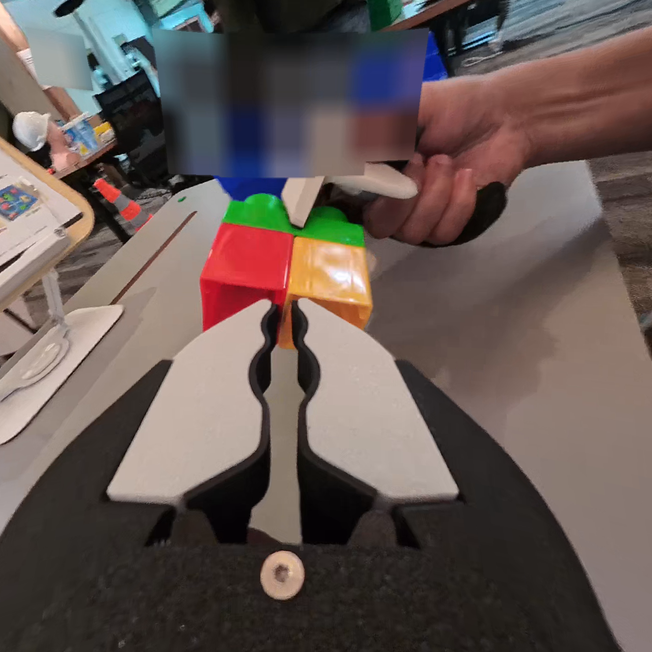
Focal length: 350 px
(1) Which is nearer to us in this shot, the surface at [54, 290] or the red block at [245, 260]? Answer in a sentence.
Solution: Measured from the camera, the closer of the surface at [54, 290] and the red block at [245, 260] is the red block at [245, 260].
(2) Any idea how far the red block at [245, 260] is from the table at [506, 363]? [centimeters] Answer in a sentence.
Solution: The direct distance between the red block at [245, 260] and the table at [506, 363] works out to 17.7 cm.
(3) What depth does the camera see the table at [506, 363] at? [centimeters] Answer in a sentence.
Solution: Looking through the camera, the table at [506, 363] is about 23.1 cm away.
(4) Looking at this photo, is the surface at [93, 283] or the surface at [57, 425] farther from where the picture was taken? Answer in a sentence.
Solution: In terms of distance to the camera, between the surface at [93, 283] and the surface at [57, 425] the larger belongs to the surface at [93, 283].
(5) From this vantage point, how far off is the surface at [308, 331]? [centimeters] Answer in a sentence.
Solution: The surface at [308, 331] has a depth from the camera of 10.6 cm.
